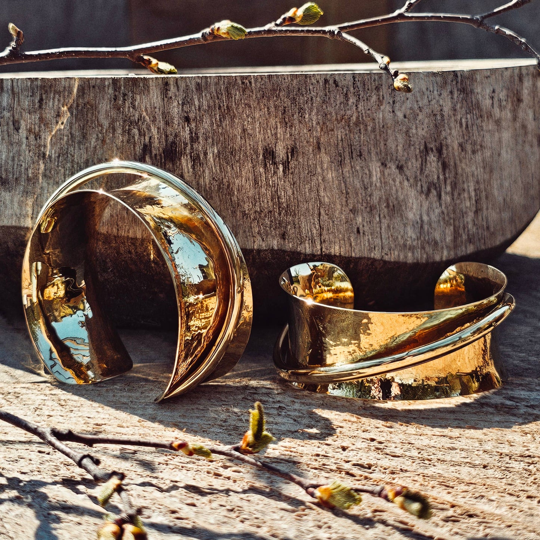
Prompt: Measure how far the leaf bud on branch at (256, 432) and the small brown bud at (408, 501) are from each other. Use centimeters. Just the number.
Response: 3.8

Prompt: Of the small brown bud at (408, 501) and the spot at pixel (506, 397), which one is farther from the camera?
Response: spot at pixel (506, 397)

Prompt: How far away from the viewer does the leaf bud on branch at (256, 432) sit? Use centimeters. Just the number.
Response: 19.9

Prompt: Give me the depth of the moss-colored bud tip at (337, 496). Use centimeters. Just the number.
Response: 19.2

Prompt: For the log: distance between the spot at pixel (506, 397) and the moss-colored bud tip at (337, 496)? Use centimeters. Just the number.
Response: 11.5

